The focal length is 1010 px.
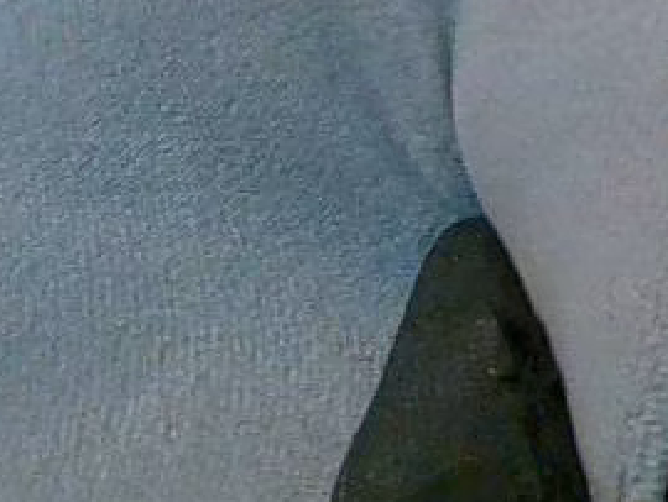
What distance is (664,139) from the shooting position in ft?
0.232

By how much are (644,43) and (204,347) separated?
0.049 metres

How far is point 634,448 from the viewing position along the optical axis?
0.064m

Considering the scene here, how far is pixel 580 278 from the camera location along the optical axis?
0.073 m

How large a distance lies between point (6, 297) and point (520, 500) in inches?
2.26

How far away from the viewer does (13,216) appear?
0.099m

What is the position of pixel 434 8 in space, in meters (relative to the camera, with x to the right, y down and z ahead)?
(0.010, -0.025, 0.104)

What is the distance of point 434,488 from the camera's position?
63 millimetres

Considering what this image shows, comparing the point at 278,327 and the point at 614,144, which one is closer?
the point at 614,144

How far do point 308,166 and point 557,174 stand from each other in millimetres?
25

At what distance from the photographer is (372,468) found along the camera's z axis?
6.8 cm

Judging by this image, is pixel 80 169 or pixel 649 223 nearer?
pixel 649 223

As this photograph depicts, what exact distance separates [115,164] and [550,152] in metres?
0.042

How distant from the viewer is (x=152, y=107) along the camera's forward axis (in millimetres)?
99

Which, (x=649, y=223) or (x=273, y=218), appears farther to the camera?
(x=273, y=218)

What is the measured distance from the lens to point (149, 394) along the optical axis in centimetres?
9.7

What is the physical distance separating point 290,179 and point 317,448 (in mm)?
25

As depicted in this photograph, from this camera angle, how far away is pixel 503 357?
0.227 feet

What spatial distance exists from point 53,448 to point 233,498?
0.056 feet

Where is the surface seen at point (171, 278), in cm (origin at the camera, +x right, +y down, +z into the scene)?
(-1.5, 0.3, 9.8)

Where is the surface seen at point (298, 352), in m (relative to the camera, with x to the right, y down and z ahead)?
(-0.003, 0.009, 0.096)
